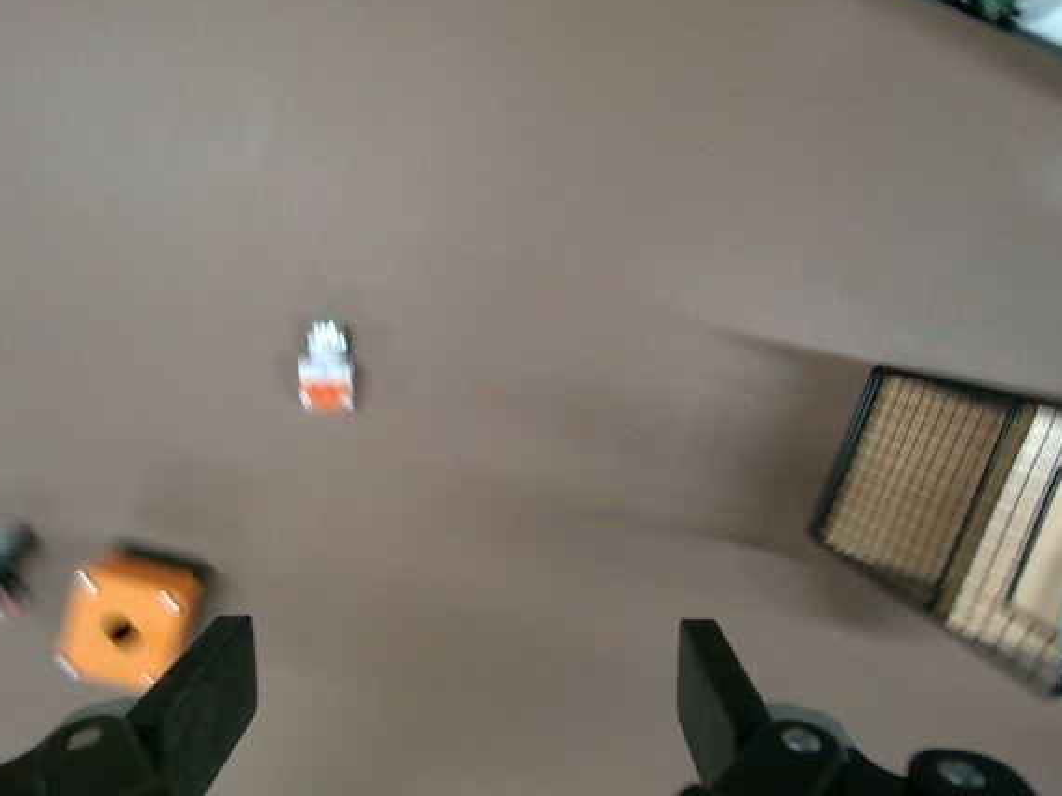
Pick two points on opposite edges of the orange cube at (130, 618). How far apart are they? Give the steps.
Actual span ~ 8.3 cm
Endpoints: (69, 603), (188, 633)
Span in the image = sqrt((188 - 69)**2 + (633 - 603)**2) = 123 px
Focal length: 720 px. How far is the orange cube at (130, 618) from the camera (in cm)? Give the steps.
Distance = focal length * actual span / span in the image = 720 * 8.3 / 123 = 48.6 cm
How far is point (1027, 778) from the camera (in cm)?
68.1
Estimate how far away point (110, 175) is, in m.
0.521
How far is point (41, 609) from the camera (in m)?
0.563
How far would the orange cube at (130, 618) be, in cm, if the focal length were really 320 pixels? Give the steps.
Distance = focal length * actual span / span in the image = 320 * 8.3 / 123 = 21.6 cm
